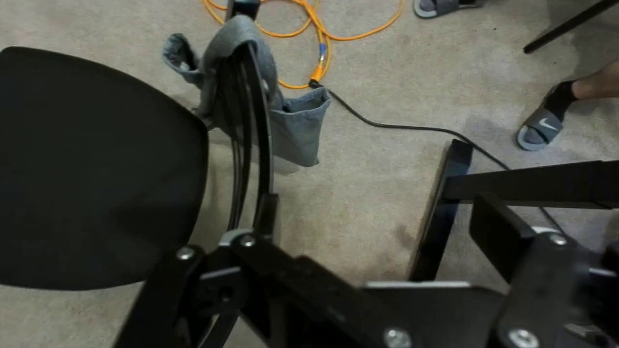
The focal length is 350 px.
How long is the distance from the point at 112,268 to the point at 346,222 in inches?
28.93

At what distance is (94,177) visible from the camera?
2.261 feet

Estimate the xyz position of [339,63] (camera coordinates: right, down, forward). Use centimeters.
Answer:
(9.6, -39.3, 124.4)

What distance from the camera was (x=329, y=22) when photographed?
1.242m

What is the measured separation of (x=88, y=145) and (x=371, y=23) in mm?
991

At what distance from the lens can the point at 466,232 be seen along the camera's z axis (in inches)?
49.79

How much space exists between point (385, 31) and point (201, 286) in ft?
4.338

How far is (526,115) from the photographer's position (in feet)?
4.339

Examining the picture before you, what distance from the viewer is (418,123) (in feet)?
4.166

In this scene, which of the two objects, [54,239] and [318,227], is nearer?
[54,239]

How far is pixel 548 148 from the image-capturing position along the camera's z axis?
132.5 cm

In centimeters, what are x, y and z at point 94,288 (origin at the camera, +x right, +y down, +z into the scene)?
(-42.2, 22.0, 68.9)

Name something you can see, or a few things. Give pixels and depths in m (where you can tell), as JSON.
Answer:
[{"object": "backrest", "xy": [265, 145]}, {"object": "orange extension cord", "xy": [314, 17]}, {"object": "blue-grey tote bag", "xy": [300, 135], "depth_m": 0.646}]

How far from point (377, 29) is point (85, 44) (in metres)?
0.971

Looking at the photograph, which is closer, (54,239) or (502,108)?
(54,239)

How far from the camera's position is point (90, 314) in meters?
1.106

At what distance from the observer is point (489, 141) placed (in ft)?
4.260

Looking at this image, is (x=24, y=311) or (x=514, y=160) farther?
(x=514, y=160)
